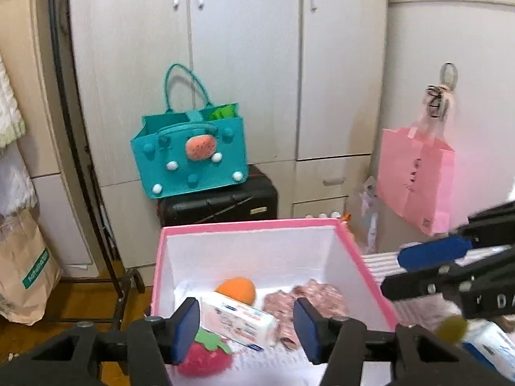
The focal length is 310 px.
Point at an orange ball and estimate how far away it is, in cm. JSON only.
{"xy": [237, 290], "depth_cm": 36.2}
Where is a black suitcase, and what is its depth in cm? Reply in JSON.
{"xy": [219, 206], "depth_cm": 87.2}
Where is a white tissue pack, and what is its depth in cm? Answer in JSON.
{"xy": [239, 322], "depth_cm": 32.3}
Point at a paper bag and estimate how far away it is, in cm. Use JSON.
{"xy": [10, 266], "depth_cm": 81.4}
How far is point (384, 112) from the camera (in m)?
1.056
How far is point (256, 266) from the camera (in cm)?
38.0
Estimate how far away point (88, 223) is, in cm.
120.1
